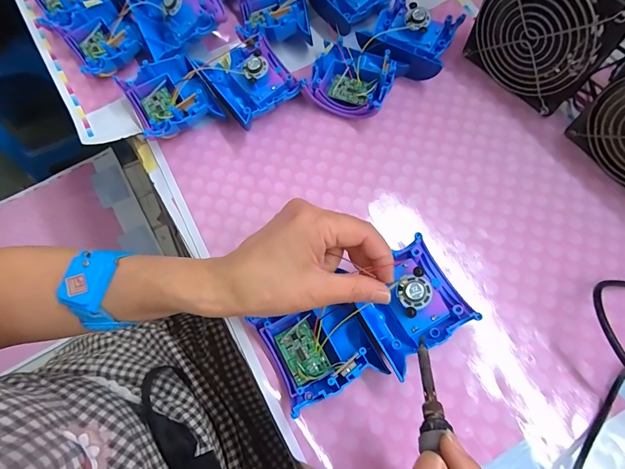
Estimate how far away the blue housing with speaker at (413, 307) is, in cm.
29.2
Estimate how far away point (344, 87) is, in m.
0.364
